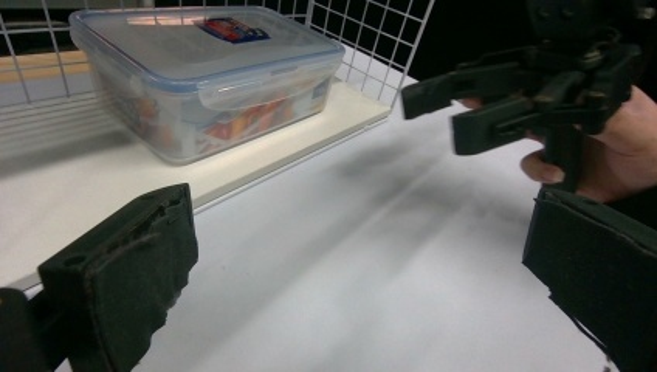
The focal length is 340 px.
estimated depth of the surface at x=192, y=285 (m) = 0.190
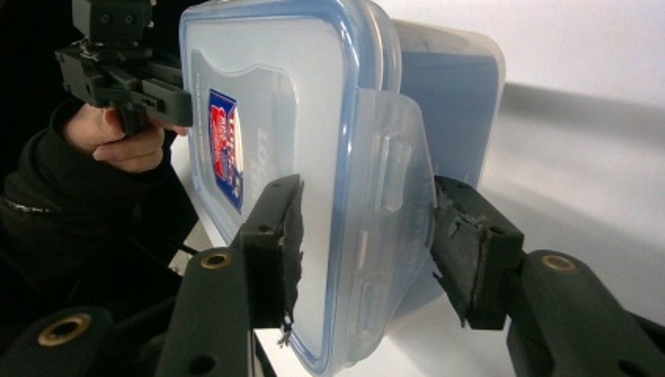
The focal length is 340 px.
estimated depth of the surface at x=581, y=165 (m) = 0.142
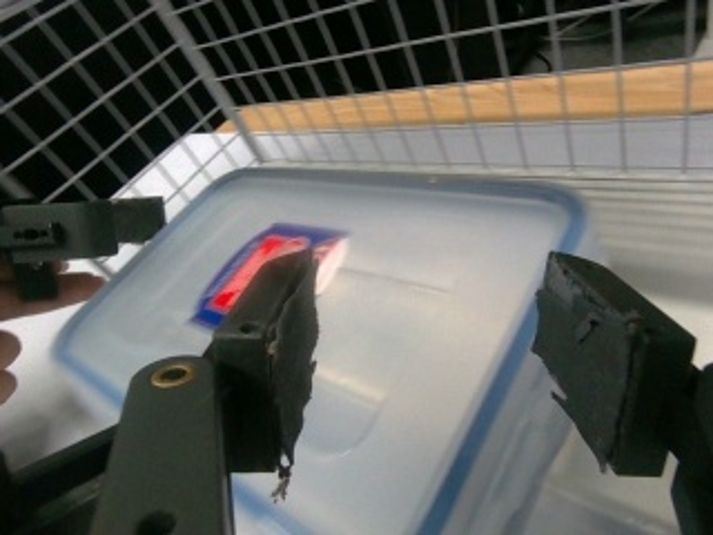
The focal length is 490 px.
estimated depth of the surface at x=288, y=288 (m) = 0.083
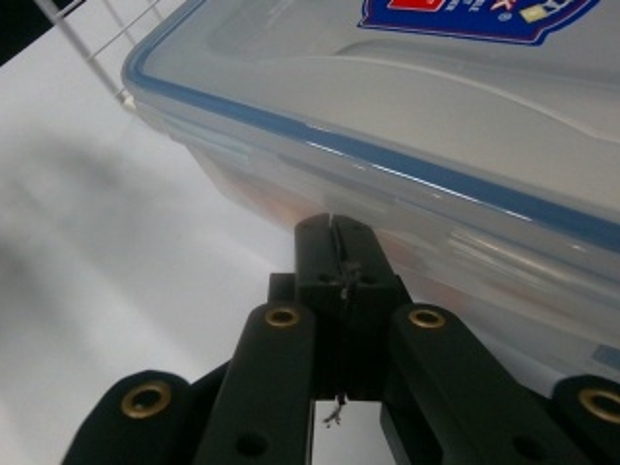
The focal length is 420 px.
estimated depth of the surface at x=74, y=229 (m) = 0.222
